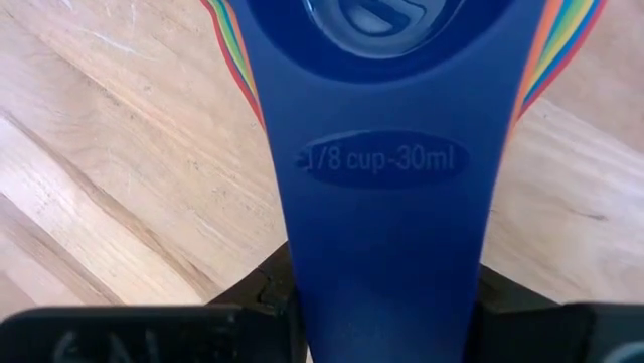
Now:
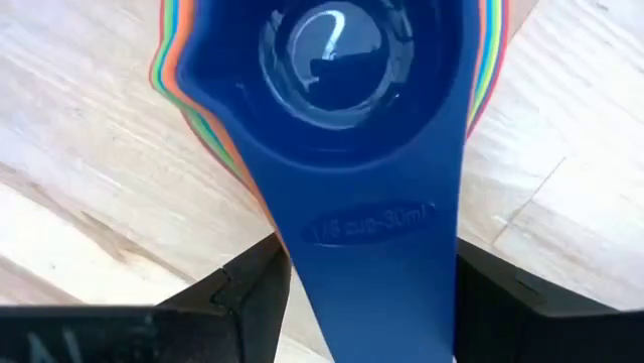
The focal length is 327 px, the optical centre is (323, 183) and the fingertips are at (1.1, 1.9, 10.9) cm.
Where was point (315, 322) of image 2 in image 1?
out of view
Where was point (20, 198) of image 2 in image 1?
[135, 241]
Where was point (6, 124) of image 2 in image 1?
[133, 173]
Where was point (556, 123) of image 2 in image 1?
out of view
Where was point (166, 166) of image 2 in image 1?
[272, 224]
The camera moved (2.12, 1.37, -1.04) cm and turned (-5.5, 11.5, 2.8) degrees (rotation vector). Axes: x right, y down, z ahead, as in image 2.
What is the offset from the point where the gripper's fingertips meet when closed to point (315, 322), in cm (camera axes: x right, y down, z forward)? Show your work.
Match in image 1: out of view, so can't triangulate
Estimated depth ≈ 16.0 cm
Right of the camera = (x - centre x) * depth / focal length = (315 - 323) * 16.0 / 327 = -0.4 cm
Down from the camera = (y - centre y) * depth / focal length = (322 - 183) * 16.0 / 327 = 6.8 cm
Offset = (right, down, depth) - fingertips = (-0.4, 6.8, 16.0) - (1.1, 1.9, 10.9) = (-1.5, 4.9, 5.1) cm
Is that point where the fingertips would close? no
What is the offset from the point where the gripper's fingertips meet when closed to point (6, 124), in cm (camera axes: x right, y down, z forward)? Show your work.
Match in image 1: (133, 173)
Lens distortion: small
Without the rotation = (133, 173) rotated by (5.5, -11.5, -2.8) degrees = (29, 150)
Shift in y = 150 - 124 = 26 px
Pixels from centre = 150 - 183 = -33 px
Depth = (focal length * move down - pixels from centre * move ahead) / shift = (327 * 1.37 - (-33) * (-1.04)) / 26 = (447.99 - 34.32) / 26 = 413.67 / 26 = 15.9 cm
Right of the camera ≈ -15.6 cm
Down from the camera ≈ -2.9 cm
Offset = (right, down, depth) - fingertips = (-15.6, -2.9, 15.9) - (1.1, 1.9, 10.9) = (-16.7, -4.8, 5.0) cm
Is that point where the fingertips would close? no
